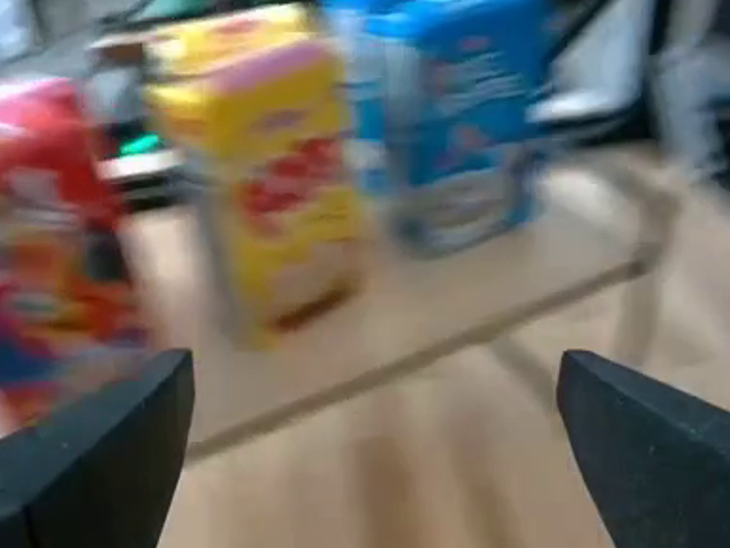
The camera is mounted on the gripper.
[request] Determine the additional camera distance of the point at <353, 196> over the point at <264, 65>. Reply in plain English.
[reply] I'd say 4.8 centimeters.
[request] Could you estimate how far the point at <382, 467> is from the camera? Reply in plain English.
[reply] I'd say 40.7 centimeters.
[request] Estimate, in the real 3D scene, the distance from the point at <353, 196> to the point at <135, 296>. Reply in plain English.
[reply] roughly 10.6 centimeters
[request] What depth does the camera see the point at <135, 296> at? Reply in plain English.
[reply] Estimated at 24.9 centimeters.
[request] the point at <681, 126> vs the point at <457, 243>, which is further away
Reply in plain English.
[reply] The point at <681, 126> is further.
[request] What's the depth to the point at <122, 118>? Reply in plain English.
[reply] I'd estimate 217.5 centimeters.
[request] How far is the point at <264, 65> to the point at <457, 243>? Reply in plain English.
[reply] Around 14.9 centimeters, point to point.
